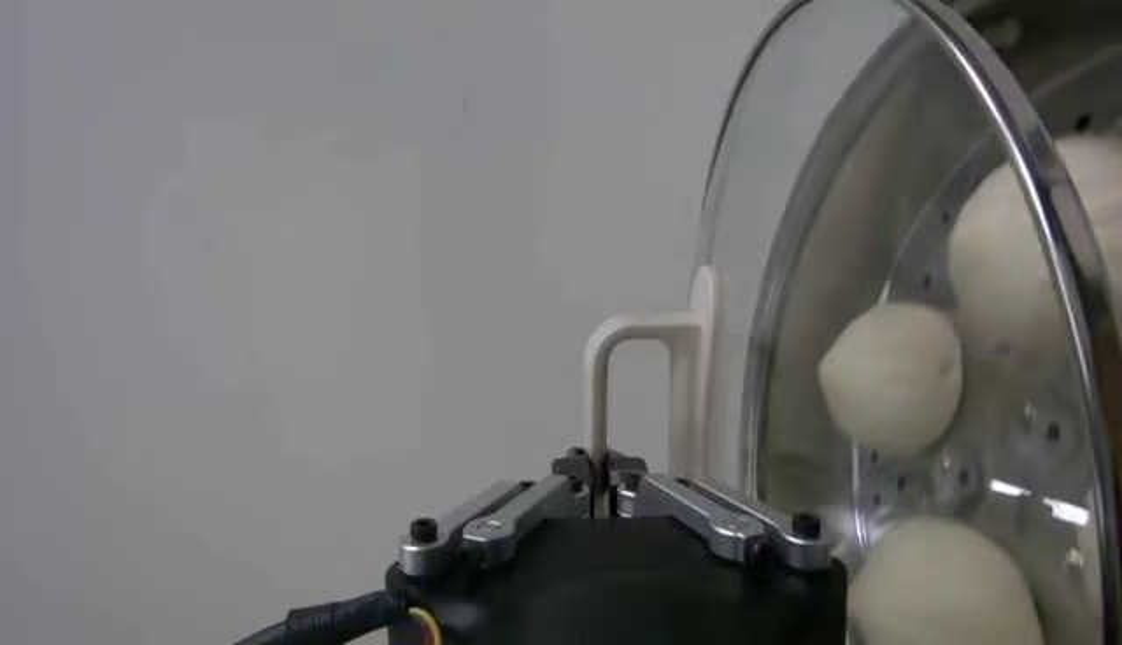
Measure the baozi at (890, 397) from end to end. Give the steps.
True size ~ 7.6 cm
Edges: (890, 302), (890, 454)
Apparent size = 454 - 302 = 152 px
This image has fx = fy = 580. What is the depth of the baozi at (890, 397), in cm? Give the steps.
Depth = focal length * true size / apparent size = 580 * 7.6 / 152 = 29.0 cm
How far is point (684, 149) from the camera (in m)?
0.525
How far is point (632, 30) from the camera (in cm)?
51.1
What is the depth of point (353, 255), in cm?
54.9
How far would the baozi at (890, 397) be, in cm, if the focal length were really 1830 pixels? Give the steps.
Depth = focal length * true size / apparent size = 1830 * 7.6 / 152 = 91.5 cm
